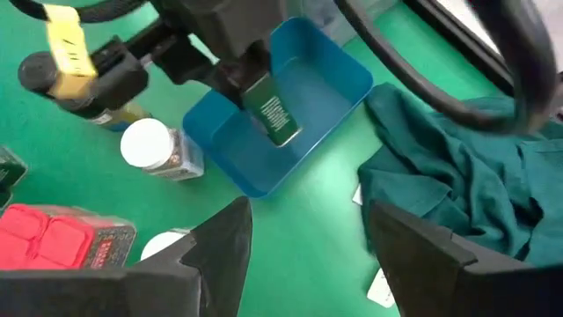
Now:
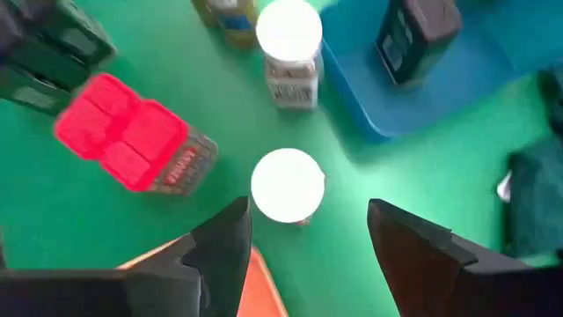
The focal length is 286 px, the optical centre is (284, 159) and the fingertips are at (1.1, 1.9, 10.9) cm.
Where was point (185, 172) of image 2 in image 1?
[107, 259]
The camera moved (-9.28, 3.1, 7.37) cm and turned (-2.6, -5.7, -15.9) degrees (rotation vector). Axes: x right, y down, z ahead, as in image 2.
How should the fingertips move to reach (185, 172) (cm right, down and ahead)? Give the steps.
In image 1: (107, 259)
Lens distortion: small
Without the rotation = (107, 259) rotated by (2.6, 5.7, 15.9) degrees = (128, 195)
Shift in x = 128 - 185 = -57 px
Pixels from centre = 128 - 284 = -156 px
Depth = (focal length · move right - pixels from centre · move ahead) / shift = (286 · (-9.28) - (-156) · 7.37) / (-57) = (-2654.08 - (-1149.72)) / (-57) = -1504.36 / (-57) = 26.4 cm
Right of the camera = (x - centre x) · depth / focal length = (185 - 284) · 26.4 / 286 = -9.1 cm
Down from the camera = (y - centre y) · depth / focal length = (172 - 159) · 26.4 / 286 = 1.2 cm
From the fingertips = (right, down, depth) - fingertips = (-9.1, 1.2, 26.4) - (1.1, 1.9, 10.9) = (-10.2, -0.7, 15.5) cm
Is that point where the fingertips would close? no
